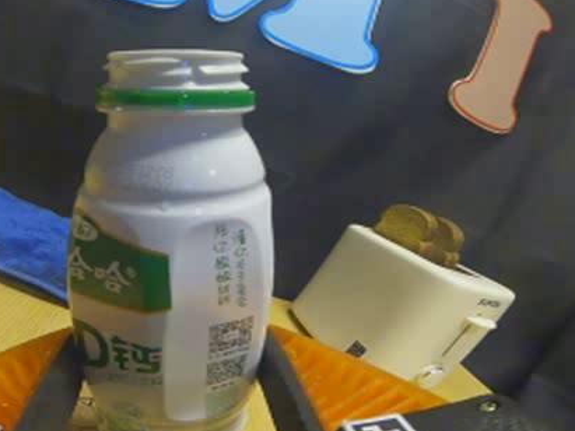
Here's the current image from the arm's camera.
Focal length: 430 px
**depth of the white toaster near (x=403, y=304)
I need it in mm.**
Approximately 377 mm.

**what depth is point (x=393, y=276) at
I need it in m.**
About 0.405 m.

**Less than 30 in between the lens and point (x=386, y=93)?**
yep

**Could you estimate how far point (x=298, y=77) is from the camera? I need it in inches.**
Depth: 19.1 in.

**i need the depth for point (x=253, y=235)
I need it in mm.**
Its depth is about 107 mm.

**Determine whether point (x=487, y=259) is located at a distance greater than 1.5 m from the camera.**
nope

